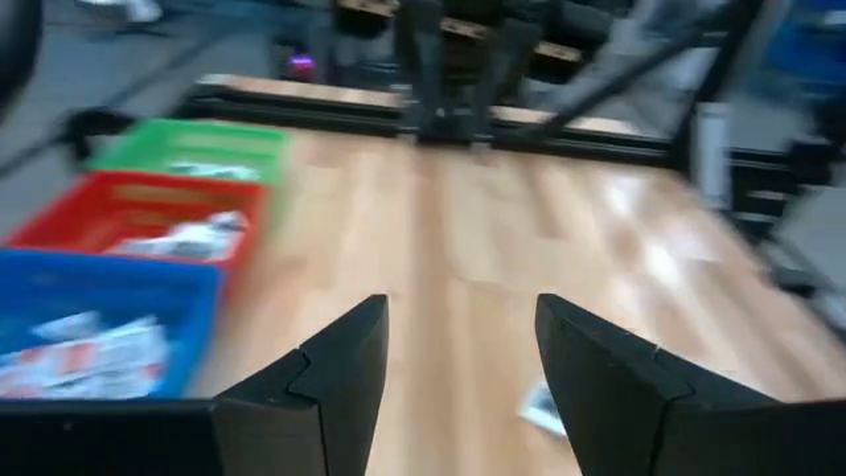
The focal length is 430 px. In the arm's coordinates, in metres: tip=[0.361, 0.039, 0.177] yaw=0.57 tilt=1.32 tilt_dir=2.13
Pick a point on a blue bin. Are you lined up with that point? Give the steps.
Blue bin: at (57, 284)
Where the gripper would land if lowered straight down: below the image
Gap right in the image ≈ -0.266 m
Gap up in the image ≈ 0.149 m
Image right, in the arm's axes = (cos(yaw), sin(yaw)) = (cos(0.57), sin(0.57)) = (0.842, 0.540)
Image up, in the arm's axes = (-sin(yaw), cos(yaw)) = (-0.540, 0.842)
Move = gap right * image right + gap up * image up = -0.266 * (0.842, 0.540) + 0.149 * (-0.540, 0.842) = (-0.304, -0.018) m
Goal = tip + move = (0.361, 0.039) + (-0.304, -0.018) = (0.057, 0.021) m
Distance to move = sqrt((-0.304)^2 + (-0.018)^2) = 0.305 m
Lined up (within 0.02 m)? 0.305 >= 0.02, so no
